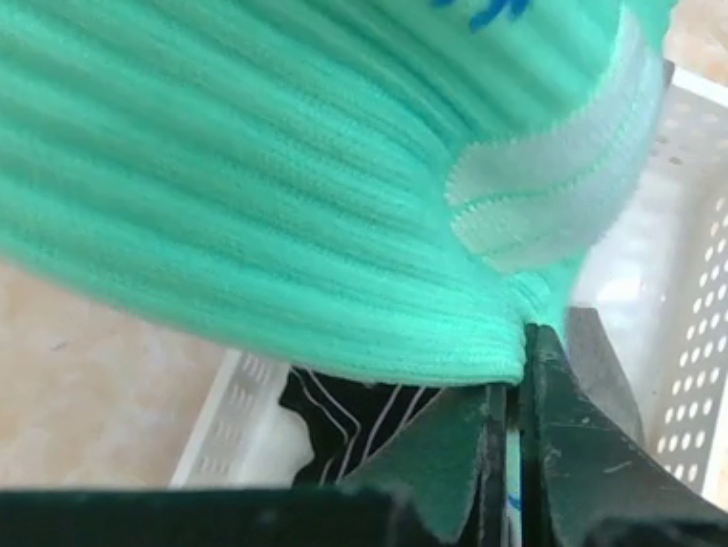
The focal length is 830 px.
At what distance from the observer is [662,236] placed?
43.7 cm

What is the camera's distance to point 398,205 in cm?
10.5

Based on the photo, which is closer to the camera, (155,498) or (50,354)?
(155,498)

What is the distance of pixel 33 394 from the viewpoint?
428 mm

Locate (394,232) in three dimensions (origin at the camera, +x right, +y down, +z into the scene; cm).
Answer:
(0.4, -0.5, 10.6)

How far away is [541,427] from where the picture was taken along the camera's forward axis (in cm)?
9.4

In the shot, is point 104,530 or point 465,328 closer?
point 104,530

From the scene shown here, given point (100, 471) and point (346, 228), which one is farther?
point (100, 471)

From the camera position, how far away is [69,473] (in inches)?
16.45

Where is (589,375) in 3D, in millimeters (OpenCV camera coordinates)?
(114, 52, 407)

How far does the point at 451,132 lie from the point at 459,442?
0.043 meters

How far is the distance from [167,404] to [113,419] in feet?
0.082

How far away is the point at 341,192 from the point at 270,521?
0.232 ft

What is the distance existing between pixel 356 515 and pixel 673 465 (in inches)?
14.47

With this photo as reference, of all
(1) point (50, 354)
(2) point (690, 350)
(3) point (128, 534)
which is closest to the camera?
(3) point (128, 534)

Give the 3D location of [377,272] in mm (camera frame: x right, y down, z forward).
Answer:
(2, 0, 107)

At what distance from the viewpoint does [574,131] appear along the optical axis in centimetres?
12.1

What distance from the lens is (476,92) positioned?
10.9 centimetres

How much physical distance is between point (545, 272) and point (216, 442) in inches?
10.19

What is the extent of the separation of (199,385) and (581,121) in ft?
1.096

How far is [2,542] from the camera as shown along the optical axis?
0.036 meters

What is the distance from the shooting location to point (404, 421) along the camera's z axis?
1.227 feet

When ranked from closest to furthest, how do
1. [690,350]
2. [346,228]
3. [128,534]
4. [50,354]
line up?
[128,534], [346,228], [690,350], [50,354]
